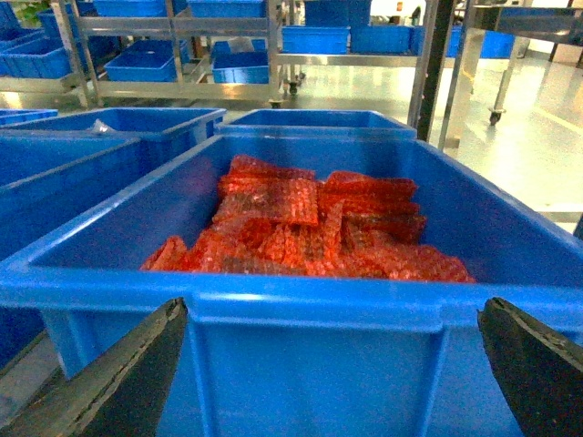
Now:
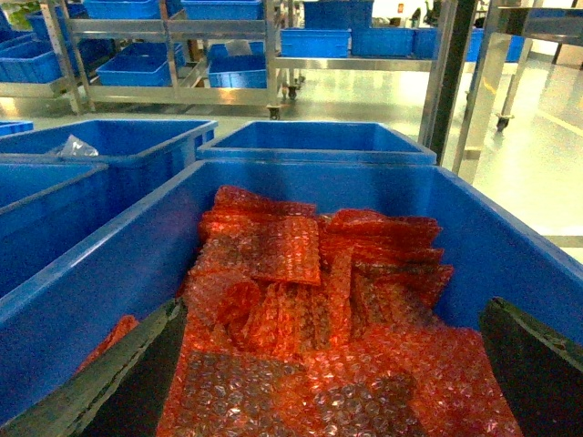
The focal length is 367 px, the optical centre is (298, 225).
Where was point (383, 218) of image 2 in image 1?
[370, 179]
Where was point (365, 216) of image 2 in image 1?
[355, 177]
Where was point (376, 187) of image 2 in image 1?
[366, 157]
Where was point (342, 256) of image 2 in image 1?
[335, 206]
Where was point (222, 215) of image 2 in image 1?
[237, 178]
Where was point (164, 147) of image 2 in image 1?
[182, 127]
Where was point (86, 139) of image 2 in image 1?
[109, 124]
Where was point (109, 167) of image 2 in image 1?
[141, 141]
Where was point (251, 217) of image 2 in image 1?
[261, 179]
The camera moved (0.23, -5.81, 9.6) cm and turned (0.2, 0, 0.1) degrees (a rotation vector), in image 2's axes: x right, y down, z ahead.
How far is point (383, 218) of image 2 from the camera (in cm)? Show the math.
Same point in image 1: (370, 179)
Lens distortion: small
Without the rotation = (370, 179) rotated by (-0.2, 0, -0.1) degrees = (370, 180)
Parallax in y = 180 − 218 = -38 px
Pixels from centre = 180 − 225 = -45 px
Depth = (focal length × move down − pixels from centre × move ahead) / parallax = (367 × (-5.81) − (-45) × 9.6) / (-38) = (-2132.27 − (-432)) / (-38) = -1700.27 / (-38) = 44.7 cm
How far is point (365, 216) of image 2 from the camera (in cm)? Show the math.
Same point in image 1: (355, 177)
Lens distortion: small
Without the rotation = (355, 177) rotated by (-0.2, 0, -0.1) degrees = (355, 178)
Parallax in y = 178 − 216 = -38 px
Pixels from centre = 178 − 225 = -47 px
Depth = (focal length × move down − pixels from centre × move ahead) / parallax = (367 × (-5.81) − (-47) × 9.6) / (-38) = (-2132.27 − (-451.2)) / (-38) = -1681.07 / (-38) = 44.2 cm
